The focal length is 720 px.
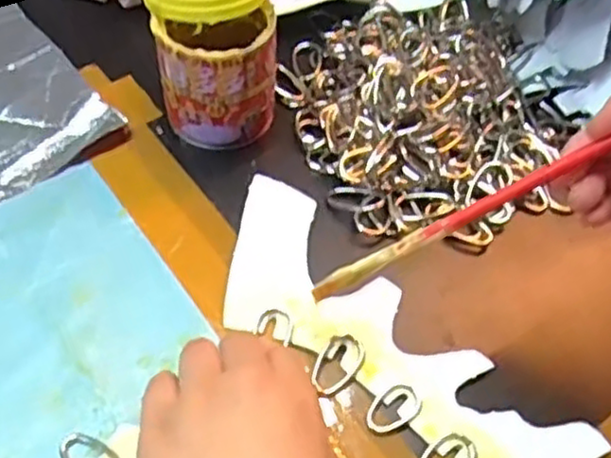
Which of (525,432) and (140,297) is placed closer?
(525,432)

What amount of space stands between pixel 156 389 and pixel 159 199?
0.477 feet

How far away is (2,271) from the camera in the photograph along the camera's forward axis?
14.60 inches

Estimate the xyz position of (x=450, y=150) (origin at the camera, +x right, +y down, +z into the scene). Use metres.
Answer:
(0.081, -0.044, 0.406)

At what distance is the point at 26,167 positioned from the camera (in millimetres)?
410

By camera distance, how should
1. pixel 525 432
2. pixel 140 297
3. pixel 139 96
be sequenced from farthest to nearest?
1. pixel 139 96
2. pixel 140 297
3. pixel 525 432

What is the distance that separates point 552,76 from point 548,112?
0.025 m

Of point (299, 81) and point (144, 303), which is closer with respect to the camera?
point (144, 303)

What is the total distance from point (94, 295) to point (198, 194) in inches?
3.25

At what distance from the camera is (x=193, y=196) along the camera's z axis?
1.324 ft

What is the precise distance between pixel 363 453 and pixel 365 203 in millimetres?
141

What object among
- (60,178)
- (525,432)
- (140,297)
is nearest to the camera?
(525,432)

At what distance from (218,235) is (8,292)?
111 mm

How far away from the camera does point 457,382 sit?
1.118 ft

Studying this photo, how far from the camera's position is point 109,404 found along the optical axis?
1.067 feet

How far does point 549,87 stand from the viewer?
465 millimetres

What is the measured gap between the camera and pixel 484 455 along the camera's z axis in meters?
0.322

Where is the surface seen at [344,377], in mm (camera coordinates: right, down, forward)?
(19, 72, 343)

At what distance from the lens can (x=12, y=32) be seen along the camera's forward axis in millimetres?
473

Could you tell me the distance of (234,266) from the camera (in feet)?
1.231

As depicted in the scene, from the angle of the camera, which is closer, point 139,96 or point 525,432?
point 525,432

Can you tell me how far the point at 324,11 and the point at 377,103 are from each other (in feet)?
0.366

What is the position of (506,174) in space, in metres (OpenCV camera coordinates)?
(0.114, -0.031, 0.410)
